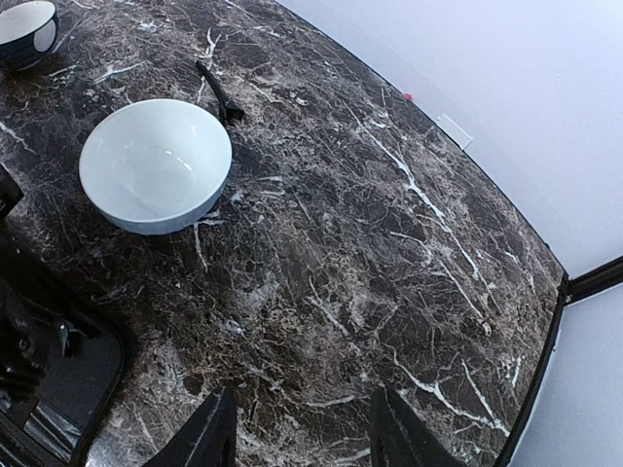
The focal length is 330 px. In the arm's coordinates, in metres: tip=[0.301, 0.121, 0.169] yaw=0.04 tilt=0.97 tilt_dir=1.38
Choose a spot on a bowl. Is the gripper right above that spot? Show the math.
Bowl: at (157, 160)
Where the gripper would land: (238, 397)
Offset right in the image ≈ -0.091 m
Offset up in the image ≈ 0.187 m
Image right, in the arm's axes = (cos(yaw), sin(yaw)) = (cos(0.04), sin(0.04)) = (0.999, 0.040)
Image up, in the arm's axes = (-sin(yaw), cos(yaw)) = (-0.040, 0.999)
Move = offset right · image right + offset up · image up = -0.091 · (0.999, 0.040) + 0.187 · (-0.040, 0.999) = (-0.098, 0.183) m
New position = tip + move = (0.301, 0.121) + (-0.098, 0.183) = (0.203, 0.304) m
Distance to move = √((-0.098)² + 0.183²) = 0.208 m
Lined up (within 0.02 m)? 0.208 ≥ 0.02, so no
